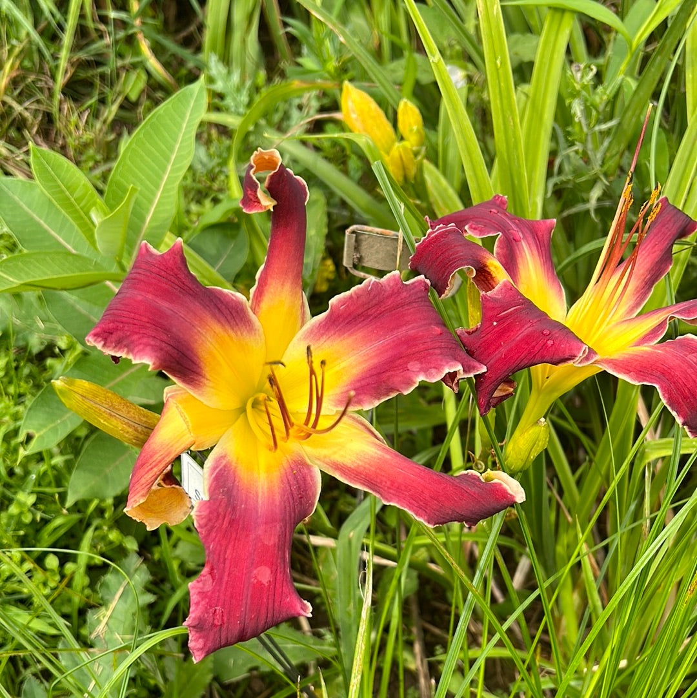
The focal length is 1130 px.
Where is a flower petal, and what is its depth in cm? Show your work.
Position in the image: (247, 540)
Endpoints: (228, 644), (247, 422)
Size in pixels = sqrt((247 - 228)^2 + (644 - 422)^2) = 223 px
Physical size ≈ 8.0 cm
Distance = focal length * physical size / size in pixels = 1130 * 8.0 / 223 = 40.5 cm
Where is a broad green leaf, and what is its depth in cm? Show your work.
Position in the image: (156, 166)
Endpoints: (124, 258), (201, 79)
Size in pixels = sqrt((201 - 124)^2 + (258 - 79)^2) = 195 px
Physical size ≈ 8.8 cm
Distance = focal length * physical size / size in pixels = 1130 * 8.8 / 195 = 51.0 cm
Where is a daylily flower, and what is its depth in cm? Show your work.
Position in the image: (279, 407)
Endpoints: (272, 153), (282, 617)
Size in pixels = sqrt((282 - 272)^2 + (617 - 153)^2) = 464 px
Physical size ≈ 17.5 cm
Distance = focal length * physical size / size in pixels = 1130 * 17.5 / 464 = 42.6 cm
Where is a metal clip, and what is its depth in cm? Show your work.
Position in the image: (374, 250)
Endpoints: (344, 247), (409, 254)
Size in pixels = sqrt((409 - 344)^2 + (254 - 247)^2) = 65 px
Physical size ≈ 2.9 cm
Distance = focal length * physical size / size in pixels = 1130 * 2.9 / 65 = 50.4 cm
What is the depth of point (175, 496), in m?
0.423
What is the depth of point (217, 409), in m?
0.438
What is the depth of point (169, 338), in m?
0.412
